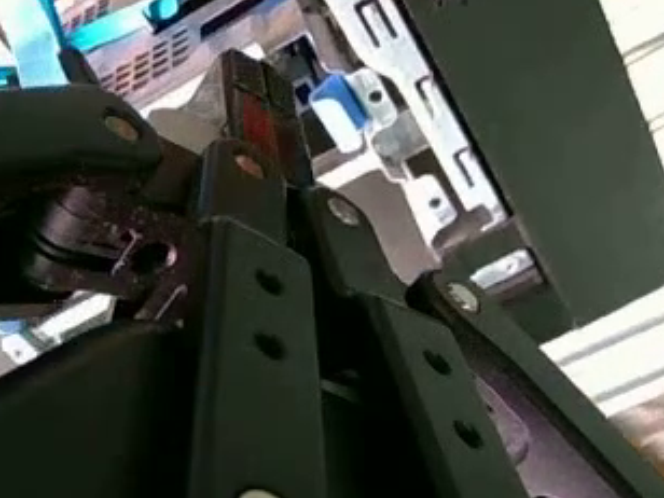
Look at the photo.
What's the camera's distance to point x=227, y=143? Looks like 4.9 inches.
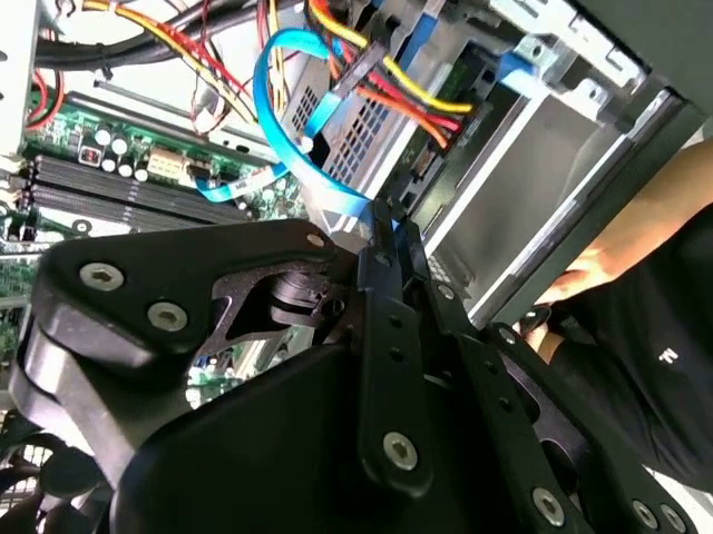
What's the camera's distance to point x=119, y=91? Looks like 10.0 inches.
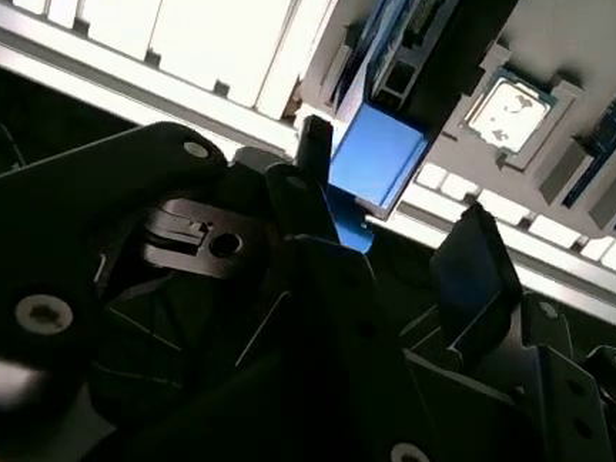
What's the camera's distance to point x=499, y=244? Looks like 5.3 inches.
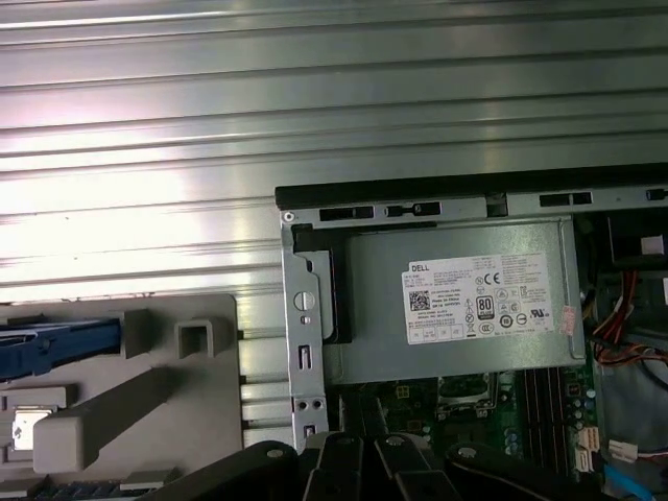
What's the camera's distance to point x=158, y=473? Looks like 13.7 inches.
